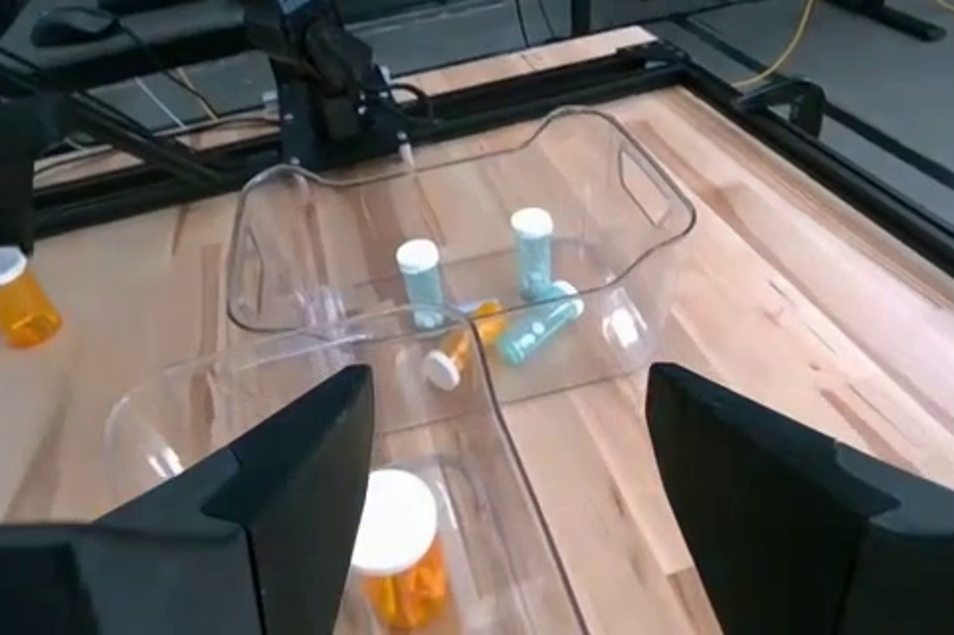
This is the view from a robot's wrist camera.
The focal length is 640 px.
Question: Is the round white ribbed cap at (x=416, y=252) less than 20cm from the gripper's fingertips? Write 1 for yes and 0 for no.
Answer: 0

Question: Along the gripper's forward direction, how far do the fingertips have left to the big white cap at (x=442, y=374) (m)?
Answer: It's 0.235m.

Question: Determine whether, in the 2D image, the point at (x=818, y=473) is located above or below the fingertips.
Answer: The point at (x=818, y=473) appears below the fingertips in the 2D image.

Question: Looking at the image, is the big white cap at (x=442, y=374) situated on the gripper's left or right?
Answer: That's left.

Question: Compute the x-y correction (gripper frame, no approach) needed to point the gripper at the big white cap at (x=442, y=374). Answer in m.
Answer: Move the gripper 0.020m left and 0.127m down.

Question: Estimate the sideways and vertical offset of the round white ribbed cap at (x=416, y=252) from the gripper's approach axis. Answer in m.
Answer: Shift 0.038m left and 0.074m down.

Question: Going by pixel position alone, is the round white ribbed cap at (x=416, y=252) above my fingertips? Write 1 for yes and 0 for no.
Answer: 1.

